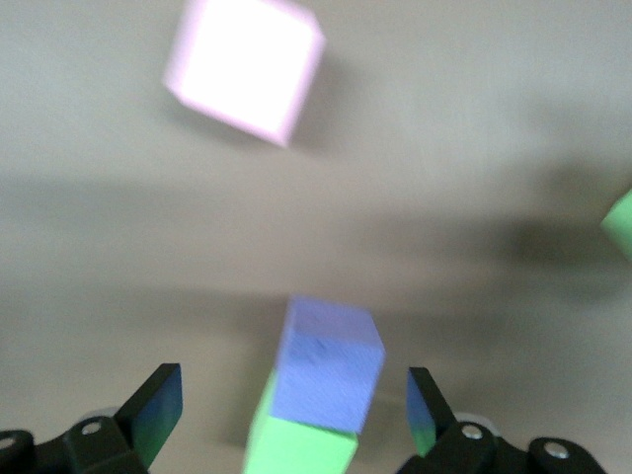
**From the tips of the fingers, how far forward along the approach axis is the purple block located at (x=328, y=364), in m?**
0.066

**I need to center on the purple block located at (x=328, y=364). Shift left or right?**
right

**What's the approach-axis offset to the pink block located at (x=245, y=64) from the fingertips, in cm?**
4.3

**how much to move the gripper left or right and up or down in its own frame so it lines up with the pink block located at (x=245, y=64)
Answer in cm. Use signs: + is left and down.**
[2.7, -14.9]

